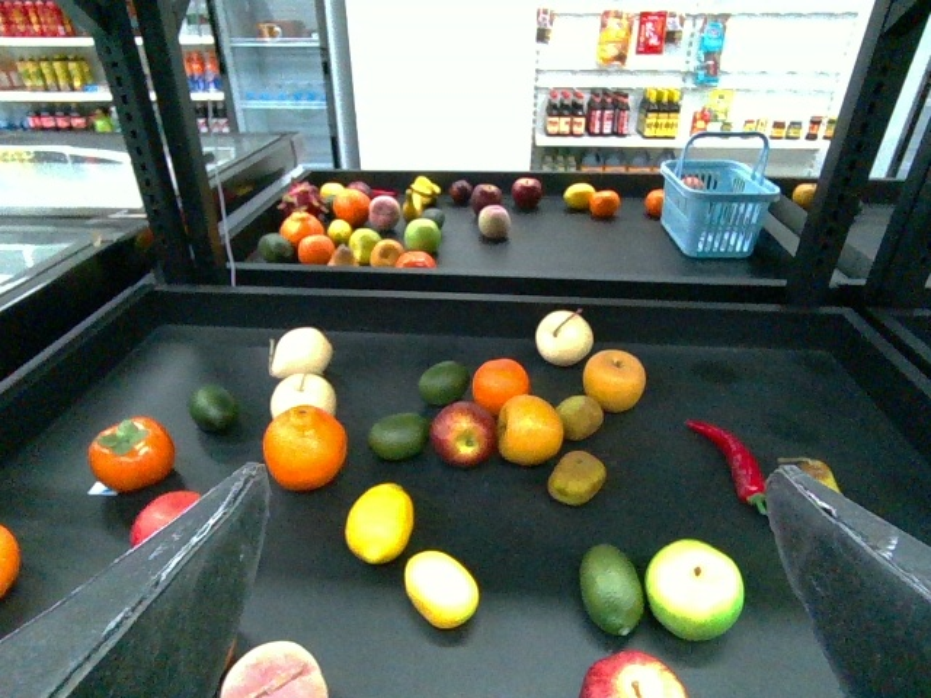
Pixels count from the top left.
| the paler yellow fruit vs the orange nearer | The paler yellow fruit |
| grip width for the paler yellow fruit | 7.9 centimetres |
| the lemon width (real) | 8.0 centimetres |
